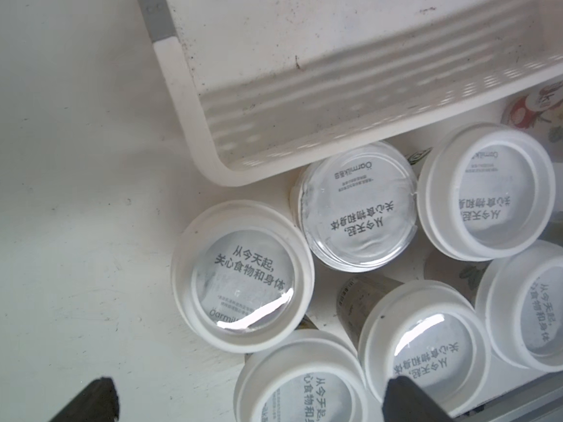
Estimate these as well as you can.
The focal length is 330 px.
Input: Which way, right or left, would the grey strip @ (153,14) travel in the picture if someone kicked it straight at the yogurt cup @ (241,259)?
1. left
2. right
Output: 2
Input: If a vertical line is drawn on the image halfway between the grey strip and the yogurt cup, is the grey strip to its right or left?
1. left
2. right
Output: 1
